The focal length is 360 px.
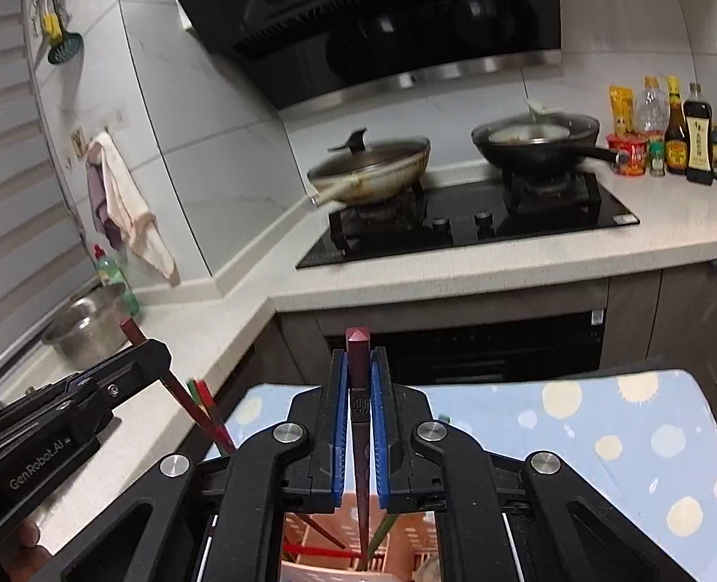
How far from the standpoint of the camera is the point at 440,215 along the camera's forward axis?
0.861 m

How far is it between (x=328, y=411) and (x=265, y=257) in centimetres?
90.6

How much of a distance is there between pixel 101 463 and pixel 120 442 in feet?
0.164

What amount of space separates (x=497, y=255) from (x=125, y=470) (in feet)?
2.309

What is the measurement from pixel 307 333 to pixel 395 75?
0.739 meters

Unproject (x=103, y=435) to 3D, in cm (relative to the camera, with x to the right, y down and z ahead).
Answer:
(-42.3, 24.8, 46.7)

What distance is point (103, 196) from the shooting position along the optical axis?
2.269 ft

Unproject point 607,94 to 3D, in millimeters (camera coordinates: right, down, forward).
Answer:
(760, -583, 800)

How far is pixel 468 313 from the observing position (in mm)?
663

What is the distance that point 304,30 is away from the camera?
2.513 ft

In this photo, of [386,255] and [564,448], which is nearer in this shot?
[564,448]

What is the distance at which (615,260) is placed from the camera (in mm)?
516

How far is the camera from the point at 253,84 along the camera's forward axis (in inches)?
37.41

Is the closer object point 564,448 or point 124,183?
point 564,448

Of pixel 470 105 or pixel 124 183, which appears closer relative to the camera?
pixel 124 183

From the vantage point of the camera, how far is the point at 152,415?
1.614 ft

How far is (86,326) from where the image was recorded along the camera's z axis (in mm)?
647

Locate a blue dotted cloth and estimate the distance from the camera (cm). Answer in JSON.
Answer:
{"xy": [625, 441], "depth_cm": 30.8}
